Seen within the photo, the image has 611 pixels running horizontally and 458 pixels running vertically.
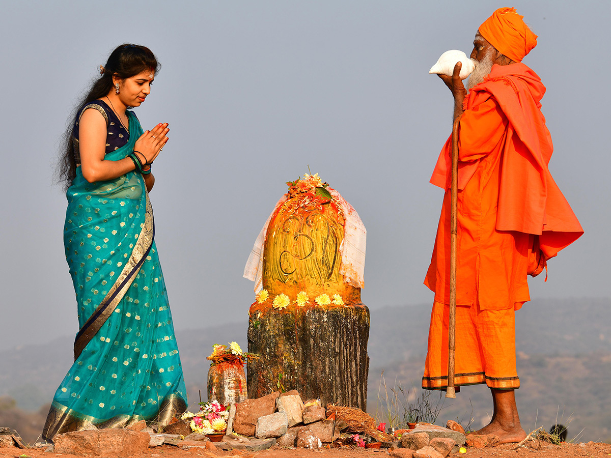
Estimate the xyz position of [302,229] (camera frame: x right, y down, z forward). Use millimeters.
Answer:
(-22, 2, 11117)

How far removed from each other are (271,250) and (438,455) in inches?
117

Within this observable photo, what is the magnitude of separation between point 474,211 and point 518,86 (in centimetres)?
101

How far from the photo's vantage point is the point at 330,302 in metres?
11.0

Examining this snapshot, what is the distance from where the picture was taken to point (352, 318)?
11.0m

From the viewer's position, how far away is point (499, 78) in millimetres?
10781

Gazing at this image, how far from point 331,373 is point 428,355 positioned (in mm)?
859

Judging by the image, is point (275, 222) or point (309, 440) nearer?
point (309, 440)

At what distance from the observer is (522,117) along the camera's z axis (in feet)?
34.4

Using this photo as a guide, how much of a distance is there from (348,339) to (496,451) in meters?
1.70

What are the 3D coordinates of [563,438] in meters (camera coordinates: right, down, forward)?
(2.07, 1.68, 11.21)

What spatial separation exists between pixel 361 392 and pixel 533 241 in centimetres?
182

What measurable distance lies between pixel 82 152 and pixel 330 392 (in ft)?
8.87

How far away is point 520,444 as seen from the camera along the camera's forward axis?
10133 millimetres

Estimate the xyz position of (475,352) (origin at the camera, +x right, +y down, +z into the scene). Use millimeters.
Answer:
(1323, 962, 10875)

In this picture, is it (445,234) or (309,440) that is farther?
(445,234)

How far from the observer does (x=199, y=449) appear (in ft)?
30.6

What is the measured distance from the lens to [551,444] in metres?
10.8

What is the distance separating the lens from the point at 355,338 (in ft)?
36.1

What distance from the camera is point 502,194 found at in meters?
10.6
